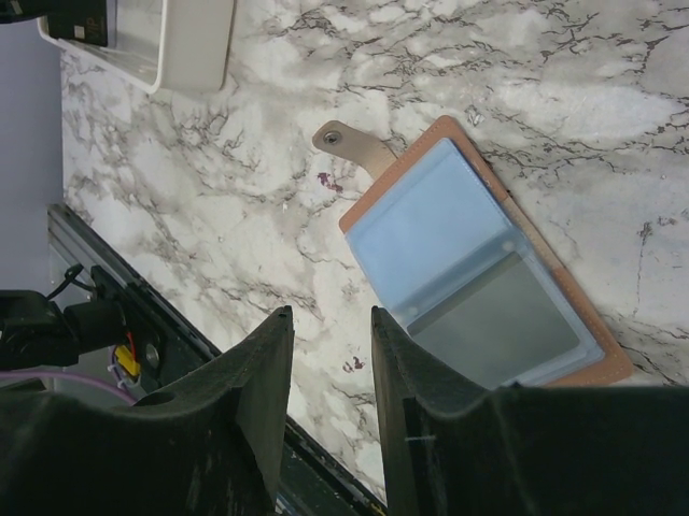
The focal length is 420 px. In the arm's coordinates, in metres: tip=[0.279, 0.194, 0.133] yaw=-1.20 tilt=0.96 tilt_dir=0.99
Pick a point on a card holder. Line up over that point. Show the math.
Card holder: at (453, 258)
Where the gripper would land: (464, 273)
Offset right in the image ≈ -0.007 m
Offset up in the image ≈ 0.008 m
Image right, in the arm's axes = (cos(yaw), sin(yaw)) = (cos(-1.20), sin(-1.20)) = (0.362, -0.932)
Image up, in the arm's axes = (-sin(yaw), cos(yaw)) = (0.932, 0.362)
Move = offset right × image right + offset up × image up = -0.007 × (0.362, -0.932) + 0.008 × (0.932, 0.362) = (0.005, 0.009) m
Target = tip + move = (0.279, 0.194) + (0.005, 0.009) = (0.284, 0.203) m
Distance to move = √(0.005² + 0.009²) = 0.010 m
Lined up before the move (within 0.02 m)? 0.010 < 0.02, so yes
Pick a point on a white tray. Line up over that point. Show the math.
White tray: at (173, 42)
Where the gripper would land: (464, 273)
Offset right in the image ≈ -0.205 m
Offset up in the image ≈ 0.159 m
Image right, in the arm's axes = (cos(yaw), sin(yaw)) = (cos(-1.20), sin(-1.20)) = (0.362, -0.932)
Image up, in the arm's axes = (-sin(yaw), cos(yaw)) = (0.932, 0.362)
Move = offset right × image right + offset up × image up = -0.205 × (0.362, -0.932) + 0.159 × (0.932, 0.362) = (0.074, 0.249) m
Target = tip + move = (0.279, 0.194) + (0.074, 0.249) = (0.353, 0.443) m
Distance to move = √(0.074² + 0.249²) = 0.260 m
Lined up before the move (within 0.02 m)? 0.260 ≥ 0.02, so no
